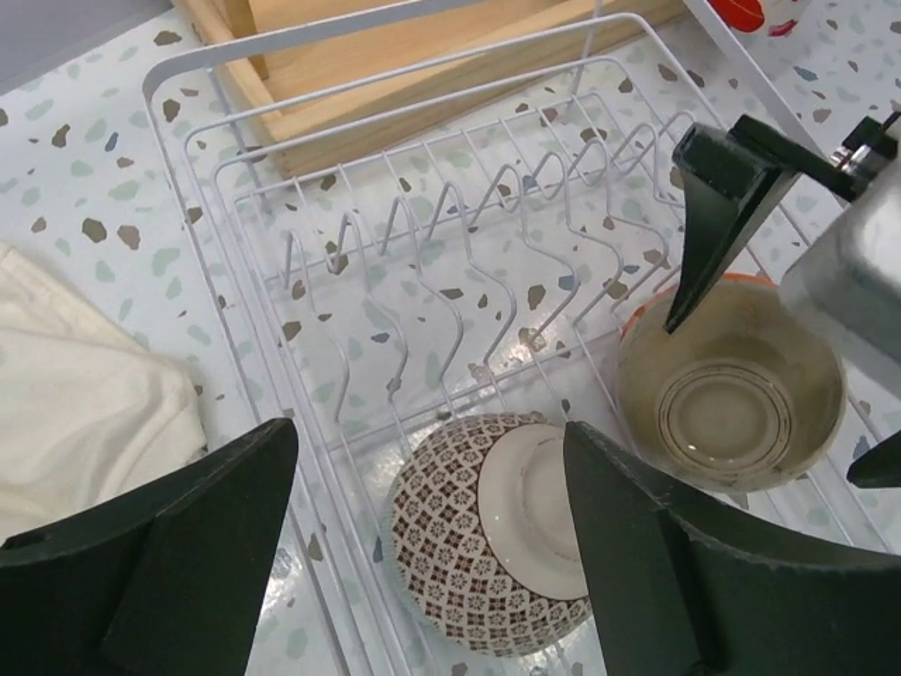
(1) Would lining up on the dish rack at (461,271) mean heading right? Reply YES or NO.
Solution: YES.
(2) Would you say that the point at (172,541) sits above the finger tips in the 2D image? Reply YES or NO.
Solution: NO.
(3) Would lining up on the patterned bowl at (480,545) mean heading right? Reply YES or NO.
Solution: YES.
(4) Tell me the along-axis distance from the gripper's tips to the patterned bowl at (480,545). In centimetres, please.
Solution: 0.6 centimetres.
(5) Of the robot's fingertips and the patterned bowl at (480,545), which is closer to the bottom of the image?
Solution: The patterned bowl at (480,545).
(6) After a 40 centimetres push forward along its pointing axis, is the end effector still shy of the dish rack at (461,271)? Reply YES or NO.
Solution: NO.
